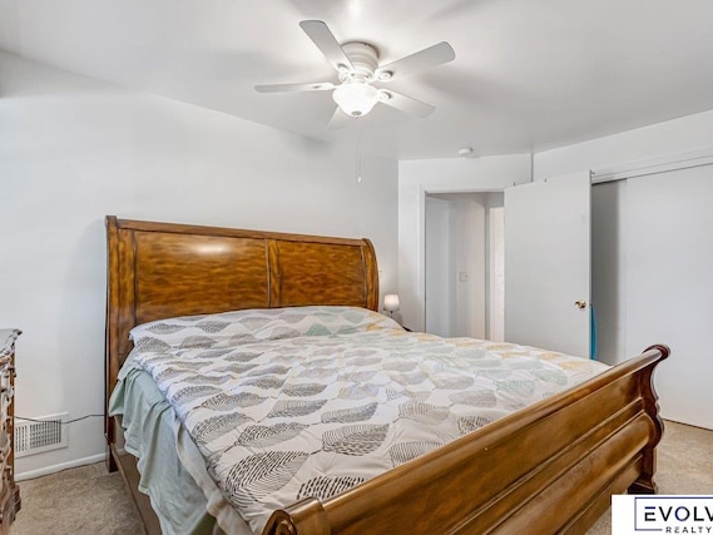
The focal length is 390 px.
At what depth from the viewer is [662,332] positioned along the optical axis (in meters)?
3.06

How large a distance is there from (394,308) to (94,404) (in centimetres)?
234

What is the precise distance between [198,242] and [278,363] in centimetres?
126

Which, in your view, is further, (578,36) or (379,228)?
(379,228)

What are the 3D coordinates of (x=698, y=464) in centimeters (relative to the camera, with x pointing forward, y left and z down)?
(226, -201, 115)

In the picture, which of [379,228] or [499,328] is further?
[499,328]

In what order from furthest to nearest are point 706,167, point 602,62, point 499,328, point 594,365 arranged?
point 499,328 → point 706,167 → point 602,62 → point 594,365

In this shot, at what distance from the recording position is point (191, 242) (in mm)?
2637

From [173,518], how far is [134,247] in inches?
69.5

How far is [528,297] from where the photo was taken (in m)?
3.63

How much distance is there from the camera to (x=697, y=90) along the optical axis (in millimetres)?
2506

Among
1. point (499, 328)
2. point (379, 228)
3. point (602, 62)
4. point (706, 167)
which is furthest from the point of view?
point (499, 328)

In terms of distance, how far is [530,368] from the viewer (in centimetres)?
167

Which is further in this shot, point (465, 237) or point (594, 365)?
point (465, 237)

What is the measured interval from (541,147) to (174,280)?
333 cm

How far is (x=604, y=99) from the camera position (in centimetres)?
264

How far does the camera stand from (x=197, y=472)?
3.31 ft

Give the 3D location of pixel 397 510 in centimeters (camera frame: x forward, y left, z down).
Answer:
(79, -8, 49)

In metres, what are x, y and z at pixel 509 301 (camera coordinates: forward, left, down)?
(3.79, -1.49, 0.33)

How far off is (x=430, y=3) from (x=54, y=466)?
3118 millimetres

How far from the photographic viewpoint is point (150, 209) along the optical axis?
2643 mm

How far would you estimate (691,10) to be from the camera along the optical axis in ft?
5.71

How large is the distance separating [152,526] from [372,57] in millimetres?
2231
